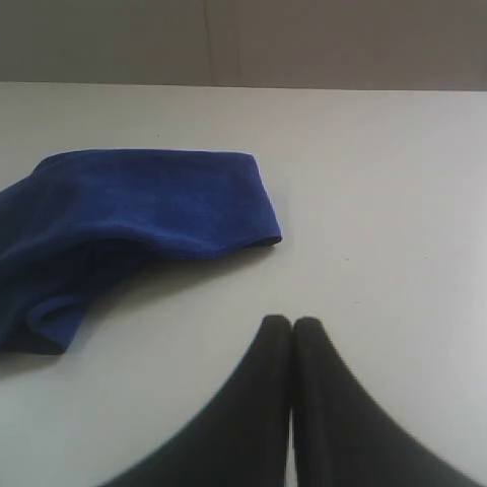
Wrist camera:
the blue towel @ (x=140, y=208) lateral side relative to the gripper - Left
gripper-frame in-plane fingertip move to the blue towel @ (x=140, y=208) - Left: 11 centimeters, then down: 5 centimeters
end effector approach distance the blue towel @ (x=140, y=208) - 26 centimeters
